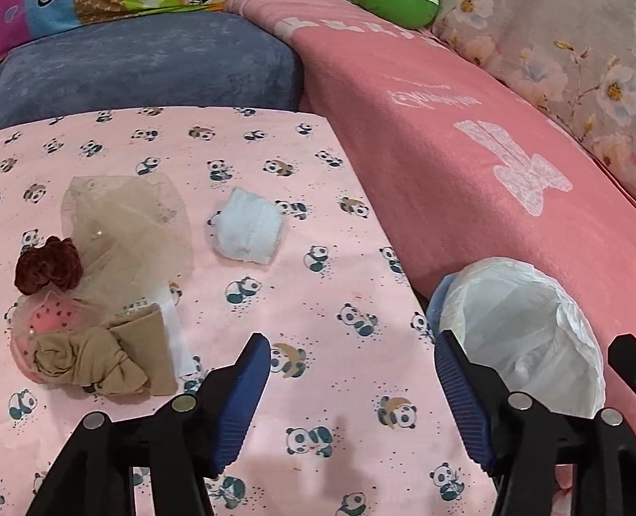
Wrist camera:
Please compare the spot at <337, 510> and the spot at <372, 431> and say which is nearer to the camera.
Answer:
The spot at <337, 510>.
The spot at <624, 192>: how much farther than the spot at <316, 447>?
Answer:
445 mm.
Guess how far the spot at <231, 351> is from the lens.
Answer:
248 mm.
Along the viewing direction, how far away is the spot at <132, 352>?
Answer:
198 mm.
